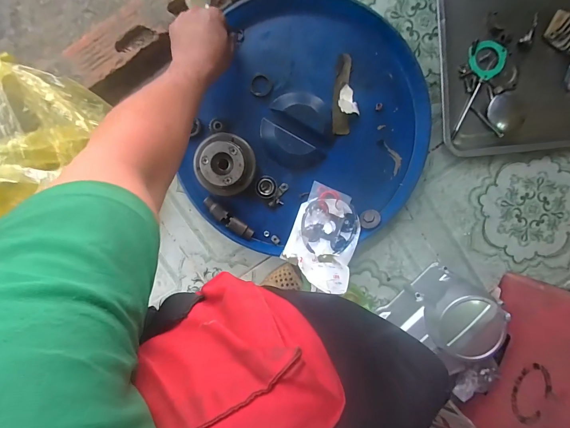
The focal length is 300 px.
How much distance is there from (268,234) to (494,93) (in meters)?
0.482

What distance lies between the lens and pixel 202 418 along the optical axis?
11.3 cm

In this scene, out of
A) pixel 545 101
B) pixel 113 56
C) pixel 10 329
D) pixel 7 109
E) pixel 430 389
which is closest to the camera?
pixel 10 329

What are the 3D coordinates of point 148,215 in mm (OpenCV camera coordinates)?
(-95, 1, 212)

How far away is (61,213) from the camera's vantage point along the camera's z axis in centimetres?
17.4

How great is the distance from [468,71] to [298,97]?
1.020ft

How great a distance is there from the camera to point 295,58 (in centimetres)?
54.8

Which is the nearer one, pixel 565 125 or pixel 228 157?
pixel 228 157

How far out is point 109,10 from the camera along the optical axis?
0.516 meters

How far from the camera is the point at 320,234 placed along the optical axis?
540 millimetres

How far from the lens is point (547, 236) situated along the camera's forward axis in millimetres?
584

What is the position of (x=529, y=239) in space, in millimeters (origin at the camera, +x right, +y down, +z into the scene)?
(466, 49, 579)

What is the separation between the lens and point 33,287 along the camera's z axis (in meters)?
0.124

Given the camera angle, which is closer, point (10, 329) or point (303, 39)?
point (10, 329)

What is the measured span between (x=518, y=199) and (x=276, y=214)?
45.9cm

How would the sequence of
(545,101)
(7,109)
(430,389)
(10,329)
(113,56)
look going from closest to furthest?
1. (10,329)
2. (430,389)
3. (7,109)
4. (113,56)
5. (545,101)

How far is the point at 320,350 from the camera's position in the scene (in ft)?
0.414

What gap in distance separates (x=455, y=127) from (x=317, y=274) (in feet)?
1.240

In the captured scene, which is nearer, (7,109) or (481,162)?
(7,109)

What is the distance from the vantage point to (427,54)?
21.51 inches

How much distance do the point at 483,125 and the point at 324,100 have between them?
30.1cm

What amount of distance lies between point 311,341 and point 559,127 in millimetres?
705

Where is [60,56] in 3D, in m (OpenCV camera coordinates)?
(-0.383, -0.269, 0.519)
